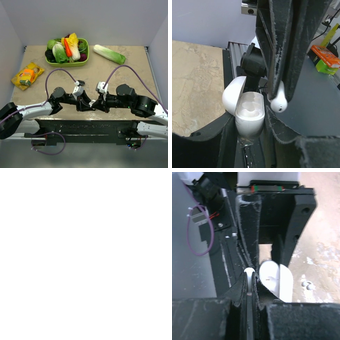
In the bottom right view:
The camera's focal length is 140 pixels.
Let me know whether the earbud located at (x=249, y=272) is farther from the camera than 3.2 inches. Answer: yes
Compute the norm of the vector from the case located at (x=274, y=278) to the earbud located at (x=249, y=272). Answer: It comes to 1.5 inches.
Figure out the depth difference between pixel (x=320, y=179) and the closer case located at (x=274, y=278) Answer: Just about 12.2 inches.
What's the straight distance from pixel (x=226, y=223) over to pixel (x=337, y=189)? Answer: I get 14.8 inches.
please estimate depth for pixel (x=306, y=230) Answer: The depth is 16.7 inches.
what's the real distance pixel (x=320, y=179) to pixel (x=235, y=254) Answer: Looks like 14.9 inches.
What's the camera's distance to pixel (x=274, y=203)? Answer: The depth is 5.4 inches.
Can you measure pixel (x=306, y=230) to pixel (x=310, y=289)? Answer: It comes to 6.9 inches.
